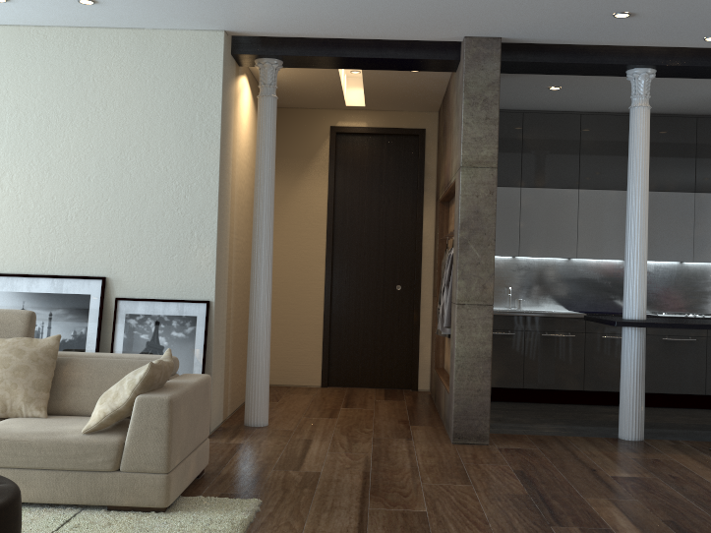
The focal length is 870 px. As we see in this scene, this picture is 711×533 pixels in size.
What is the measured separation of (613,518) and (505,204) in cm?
499

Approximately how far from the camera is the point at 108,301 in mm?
6475

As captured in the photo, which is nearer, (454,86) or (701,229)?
(454,86)

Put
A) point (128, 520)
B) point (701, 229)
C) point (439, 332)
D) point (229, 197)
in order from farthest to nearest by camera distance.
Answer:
point (701, 229), point (439, 332), point (229, 197), point (128, 520)

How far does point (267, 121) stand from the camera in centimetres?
688

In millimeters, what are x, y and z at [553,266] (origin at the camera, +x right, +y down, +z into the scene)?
(2137, -6, 9417)

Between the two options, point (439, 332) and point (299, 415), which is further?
point (439, 332)

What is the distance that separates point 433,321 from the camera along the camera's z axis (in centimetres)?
913

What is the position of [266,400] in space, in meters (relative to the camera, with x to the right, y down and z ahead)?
(-0.70, 1.06, 6.89)

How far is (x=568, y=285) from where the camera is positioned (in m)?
9.41

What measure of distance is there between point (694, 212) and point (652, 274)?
0.81 meters

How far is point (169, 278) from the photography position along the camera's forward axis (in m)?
6.46

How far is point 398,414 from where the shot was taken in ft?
25.2

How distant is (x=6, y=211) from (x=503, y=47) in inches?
156

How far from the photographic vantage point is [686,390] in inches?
338

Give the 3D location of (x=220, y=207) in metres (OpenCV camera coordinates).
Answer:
(-1.01, -0.45, 6.55)

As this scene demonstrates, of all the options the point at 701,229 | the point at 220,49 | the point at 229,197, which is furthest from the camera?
the point at 701,229

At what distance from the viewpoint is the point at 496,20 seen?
5.99 meters

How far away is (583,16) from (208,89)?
2721 millimetres

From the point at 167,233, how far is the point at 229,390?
59.6 inches

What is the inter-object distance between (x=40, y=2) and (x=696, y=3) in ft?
14.2

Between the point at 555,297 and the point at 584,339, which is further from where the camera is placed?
the point at 555,297

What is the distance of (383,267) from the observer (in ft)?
30.9
